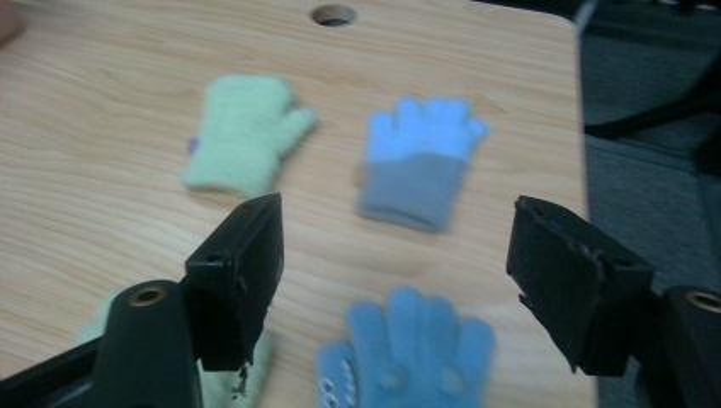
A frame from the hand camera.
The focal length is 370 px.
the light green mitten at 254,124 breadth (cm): 7
